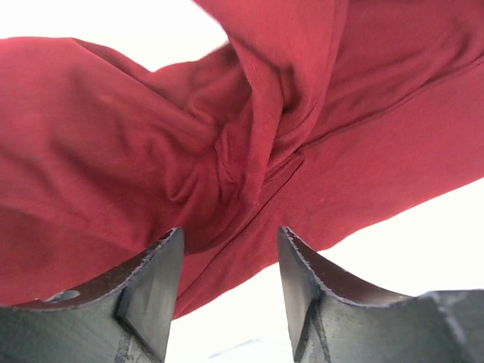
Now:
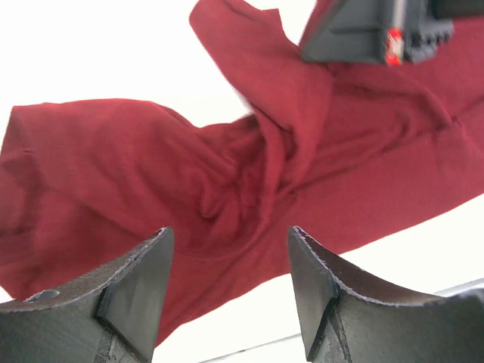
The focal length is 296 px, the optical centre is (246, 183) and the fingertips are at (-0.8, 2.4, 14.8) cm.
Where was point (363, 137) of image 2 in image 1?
[400, 62]
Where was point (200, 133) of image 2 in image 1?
[153, 81]
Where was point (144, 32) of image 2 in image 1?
out of view
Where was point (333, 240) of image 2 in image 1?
[355, 210]
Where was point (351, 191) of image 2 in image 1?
[381, 144]
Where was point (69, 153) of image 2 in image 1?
out of view
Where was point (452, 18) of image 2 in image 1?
out of view
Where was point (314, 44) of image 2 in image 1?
out of view
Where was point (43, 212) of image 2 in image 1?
out of view
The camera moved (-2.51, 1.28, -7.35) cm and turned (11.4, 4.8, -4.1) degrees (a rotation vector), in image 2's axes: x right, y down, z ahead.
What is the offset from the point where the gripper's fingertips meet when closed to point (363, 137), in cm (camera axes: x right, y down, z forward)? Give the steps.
In image 1: (400, 62)
Lens distortion: small
Without the rotation = (400, 62) rotated by (-11.4, -4.8, 4.1) degrees = (368, 139)
Shift in x = 368 - 363 = 5 px, too small to triangulate
Depth ≈ 28.5 cm
Right of the camera ≈ 11.3 cm
Down from the camera ≈ -4.6 cm
Offset = (right, down, depth) - fingertips = (11.3, -4.6, 28.5) - (-0.8, 2.4, 14.8) = (12.1, -7.0, 13.7) cm
Between the fingers? no
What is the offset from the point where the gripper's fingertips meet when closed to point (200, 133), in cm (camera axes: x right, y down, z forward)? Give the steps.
In image 1: (153, 81)
Lens distortion: small
Without the rotation = (153, 81) rotated by (-11.4, -4.8, 4.1) degrees = (136, 134)
Shift in x = 136 - 200 = -64 px
Pixels from centre = 136 - 246 = -110 px
Depth = (focal length · move right - pixels from centre · move ahead) / shift = (296 · (-2.51) - (-110) · (-7.35)) / (-64) = (-742.96 - 808.5) / (-64) = -1551.46 / (-64) = 24.2 cm
Right of the camera = (x - centre x) · depth / focal length = (200 - 246) · 24.2 / 296 = -3.8 cm
Down from the camera = (y - centre y) · depth / focal length = (133 - 183) · 24.2 / 296 = -4.1 cm
Offset = (right, down, depth) - fingertips = (-3.8, -4.1, 24.2) - (-0.8, 2.4, 14.8) = (-3.0, -6.5, 9.4) cm
Between the fingers? no
